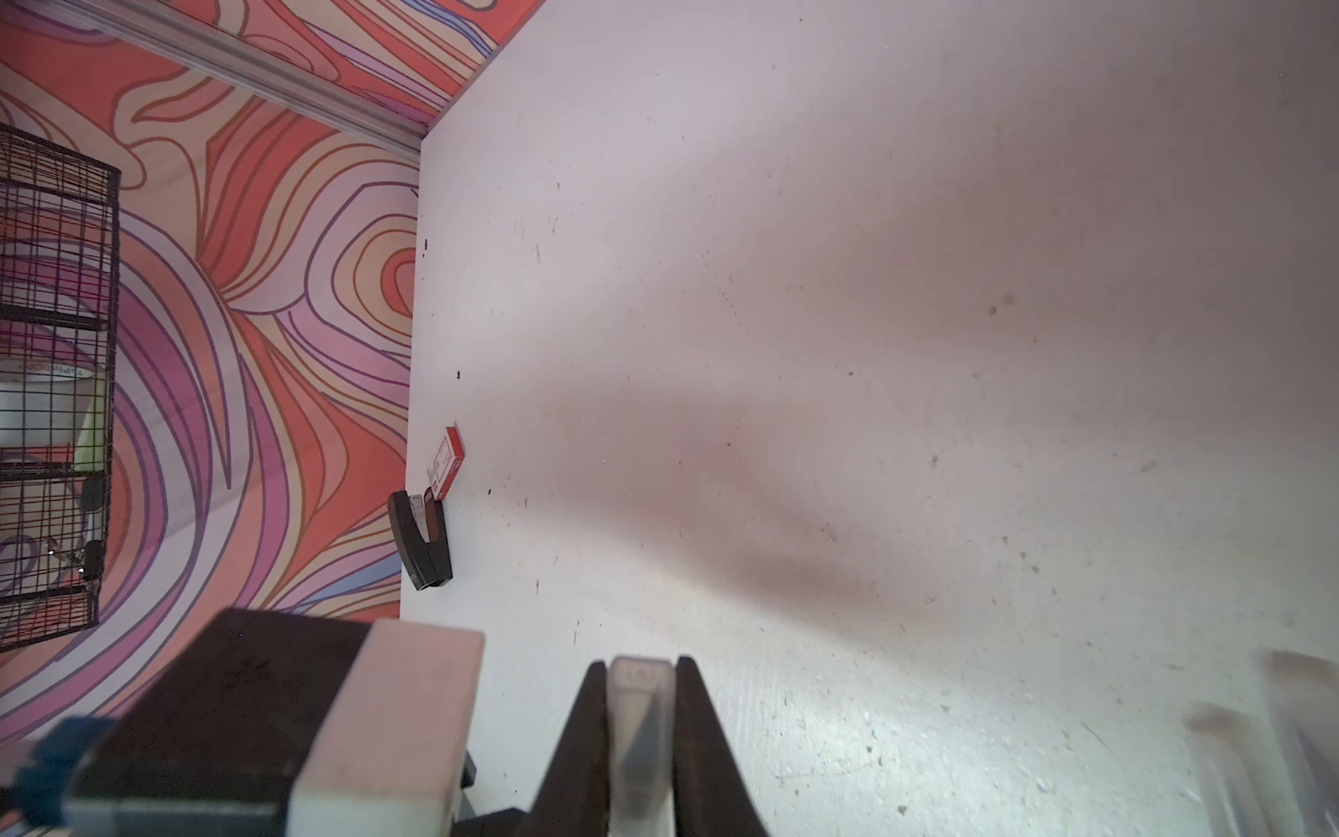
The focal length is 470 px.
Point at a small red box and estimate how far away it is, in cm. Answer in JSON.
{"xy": [448, 457], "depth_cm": 49.1}
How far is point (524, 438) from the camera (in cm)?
40.6
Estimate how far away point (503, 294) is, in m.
0.44
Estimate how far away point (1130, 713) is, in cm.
14.5
